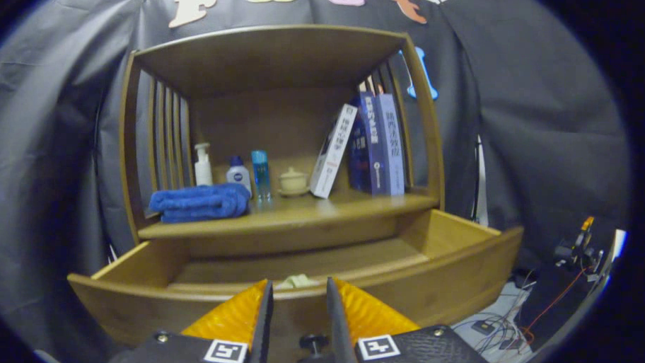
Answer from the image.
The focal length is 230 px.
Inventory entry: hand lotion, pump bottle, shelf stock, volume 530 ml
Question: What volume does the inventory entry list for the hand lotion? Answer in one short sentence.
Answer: The entry lists a volume of 530 ml.

Question: camera to the white pump bottle near (202, 164) distance pls
Give it in millimeters.
Answer: 543 millimetres

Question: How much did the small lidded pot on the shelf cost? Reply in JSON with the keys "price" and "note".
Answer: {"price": null, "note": "The price can't be told from the photo."}

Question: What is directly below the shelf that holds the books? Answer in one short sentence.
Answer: An open wooden drawer is below the shelf.

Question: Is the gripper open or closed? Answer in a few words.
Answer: It is open.

